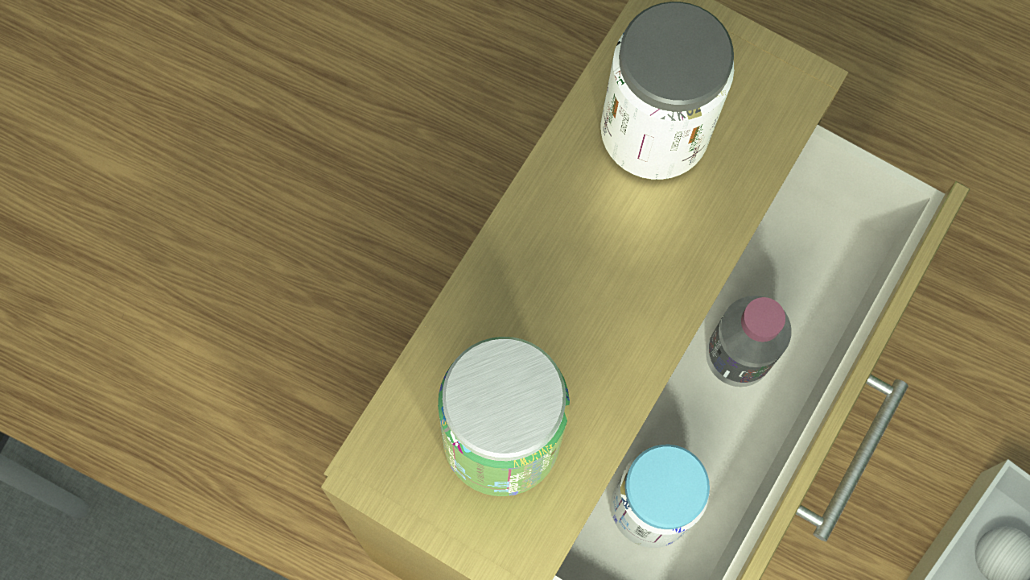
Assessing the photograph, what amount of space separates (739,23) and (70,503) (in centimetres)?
136.5

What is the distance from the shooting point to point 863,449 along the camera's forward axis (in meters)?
1.037

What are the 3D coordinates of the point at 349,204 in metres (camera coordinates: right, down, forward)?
(-0.174, -0.090, 1.481)

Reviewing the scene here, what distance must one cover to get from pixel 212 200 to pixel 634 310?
2.117ft

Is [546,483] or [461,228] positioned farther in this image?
[461,228]

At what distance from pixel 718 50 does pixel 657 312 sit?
0.623 feet

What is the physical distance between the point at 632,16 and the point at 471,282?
24.0 centimetres

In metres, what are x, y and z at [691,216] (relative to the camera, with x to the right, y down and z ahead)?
(0.126, -0.053, 1.007)

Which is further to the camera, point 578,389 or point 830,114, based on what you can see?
point 830,114

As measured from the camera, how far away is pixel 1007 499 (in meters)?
1.401

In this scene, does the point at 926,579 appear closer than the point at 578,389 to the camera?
No

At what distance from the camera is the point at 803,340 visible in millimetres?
1128

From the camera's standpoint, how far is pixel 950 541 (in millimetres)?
1316

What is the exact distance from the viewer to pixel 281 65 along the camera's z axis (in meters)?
1.527

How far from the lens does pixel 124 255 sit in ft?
4.789

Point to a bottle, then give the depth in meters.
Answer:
[748, 341], 1.032 meters

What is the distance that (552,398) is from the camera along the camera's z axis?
829 mm

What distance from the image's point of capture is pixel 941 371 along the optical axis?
4.729ft
